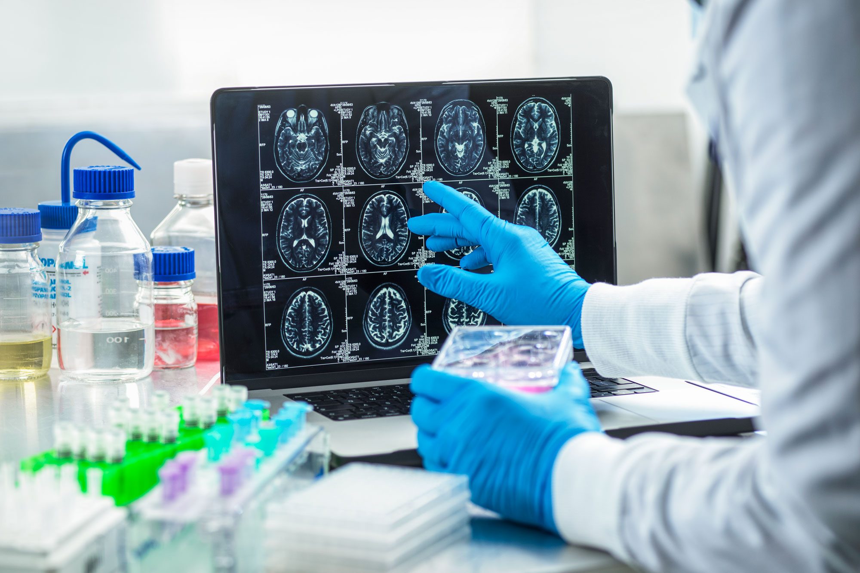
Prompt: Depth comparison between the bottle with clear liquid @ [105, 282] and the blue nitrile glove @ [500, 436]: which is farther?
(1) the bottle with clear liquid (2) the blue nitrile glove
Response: (1) the bottle with clear liquid

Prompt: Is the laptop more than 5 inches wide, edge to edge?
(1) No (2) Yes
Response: (2) Yes

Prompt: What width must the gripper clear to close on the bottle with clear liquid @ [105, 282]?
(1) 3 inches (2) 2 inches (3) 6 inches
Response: (1) 3 inches

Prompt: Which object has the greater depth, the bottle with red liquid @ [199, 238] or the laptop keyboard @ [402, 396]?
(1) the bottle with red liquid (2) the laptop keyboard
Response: (1) the bottle with red liquid

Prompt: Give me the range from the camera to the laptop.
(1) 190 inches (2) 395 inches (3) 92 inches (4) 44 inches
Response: (4) 44 inches

